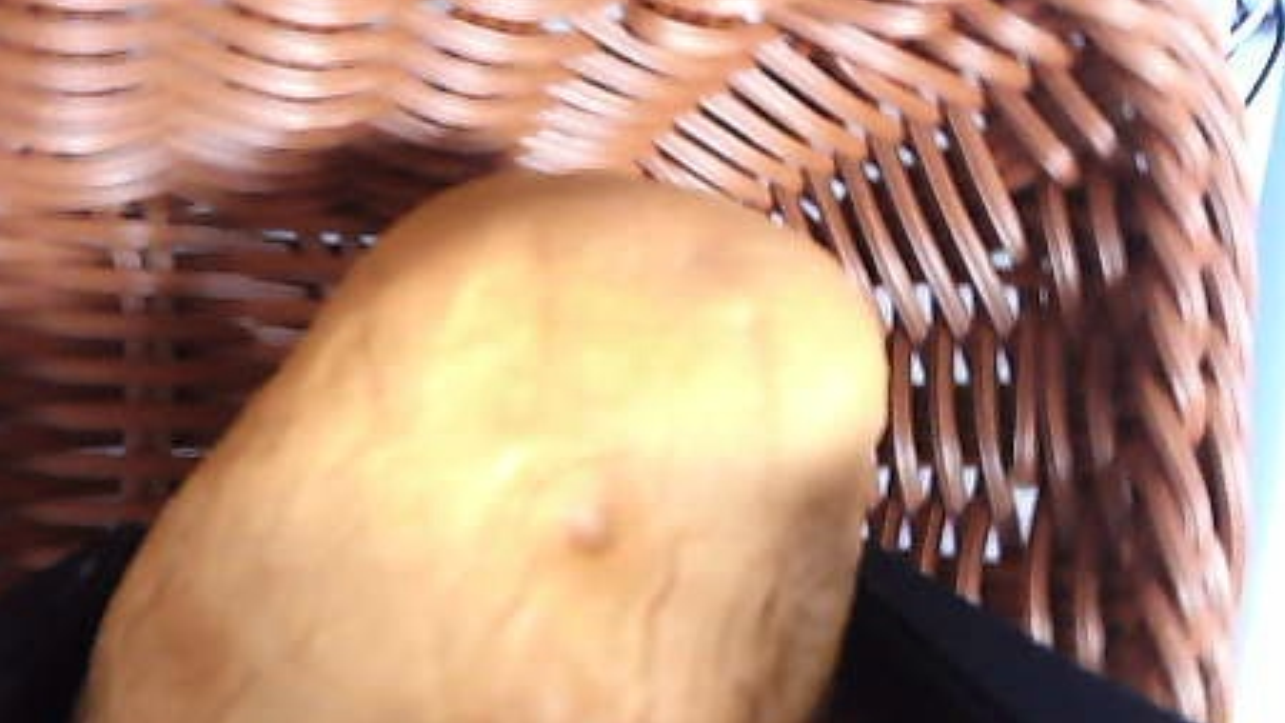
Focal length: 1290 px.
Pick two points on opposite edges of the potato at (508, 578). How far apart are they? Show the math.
Real size: about 5.8 cm
Edge pixels: (124, 578), (855, 578)
Size in the image = 855 - 124 = 731 px
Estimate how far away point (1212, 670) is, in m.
0.137
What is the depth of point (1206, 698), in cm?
13.8
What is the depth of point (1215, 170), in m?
0.142
